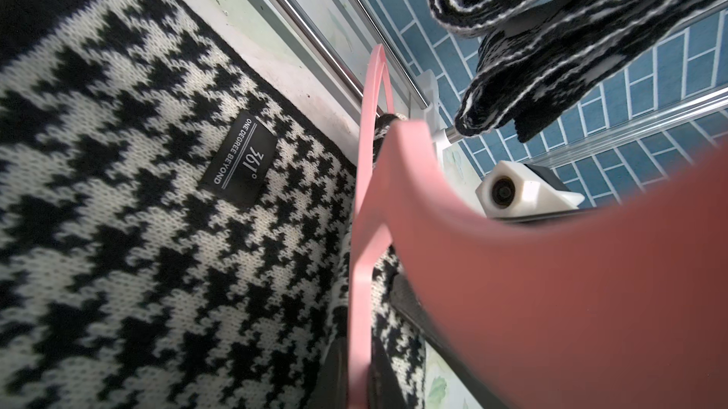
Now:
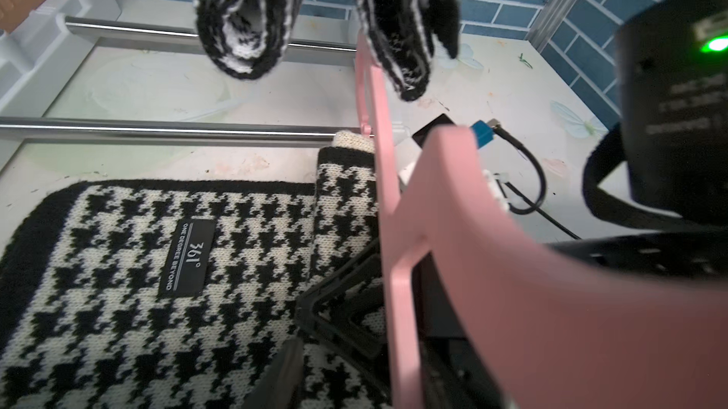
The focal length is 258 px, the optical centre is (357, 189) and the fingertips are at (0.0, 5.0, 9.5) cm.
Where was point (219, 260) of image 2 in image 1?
[272, 185]
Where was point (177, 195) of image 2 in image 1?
[245, 78]
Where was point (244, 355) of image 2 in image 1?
[276, 305]
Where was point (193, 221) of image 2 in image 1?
[257, 123]
